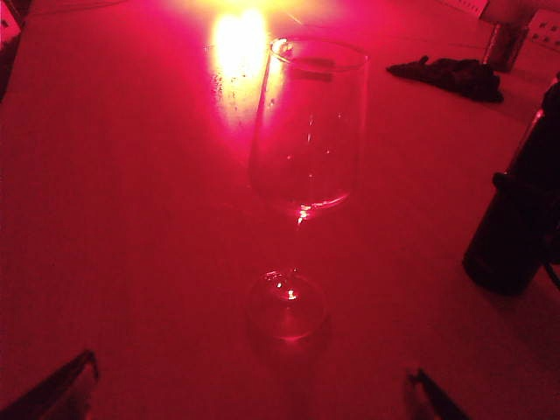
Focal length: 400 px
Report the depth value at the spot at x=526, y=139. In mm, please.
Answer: 324mm
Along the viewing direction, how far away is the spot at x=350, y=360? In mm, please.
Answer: 326mm
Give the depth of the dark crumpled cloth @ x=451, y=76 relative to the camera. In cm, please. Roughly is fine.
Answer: 82cm
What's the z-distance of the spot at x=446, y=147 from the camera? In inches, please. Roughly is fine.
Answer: 25in
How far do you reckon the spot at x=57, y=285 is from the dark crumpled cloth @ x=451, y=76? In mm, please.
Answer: 792mm
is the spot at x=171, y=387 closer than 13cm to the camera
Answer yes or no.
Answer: no
